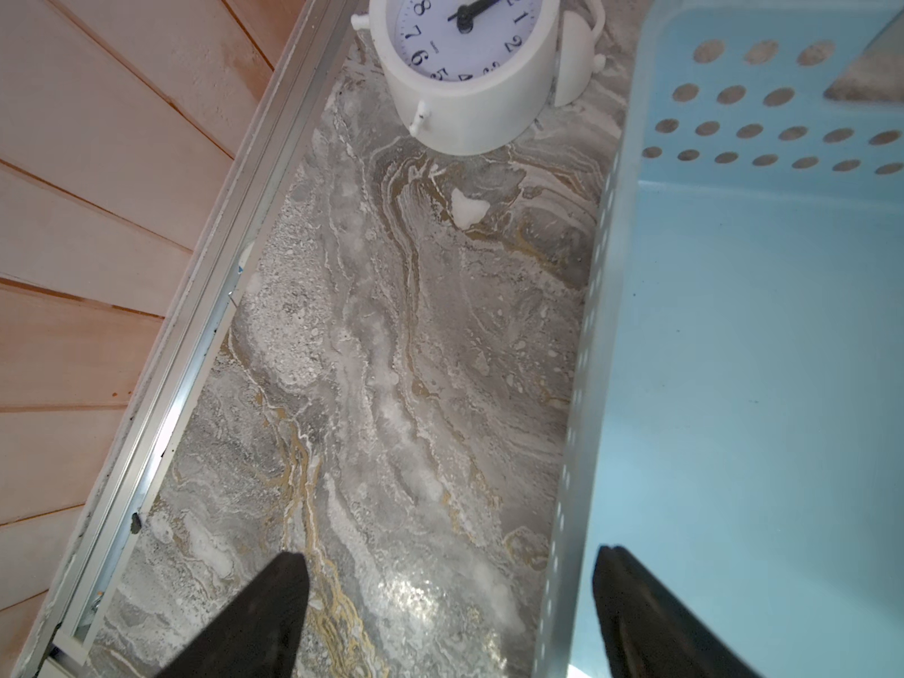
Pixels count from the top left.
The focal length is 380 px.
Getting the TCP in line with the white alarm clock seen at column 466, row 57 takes 1 centimetre right and 12 centimetres up.
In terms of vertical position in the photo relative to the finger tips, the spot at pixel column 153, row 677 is further down.
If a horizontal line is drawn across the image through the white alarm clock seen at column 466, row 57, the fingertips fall below it.
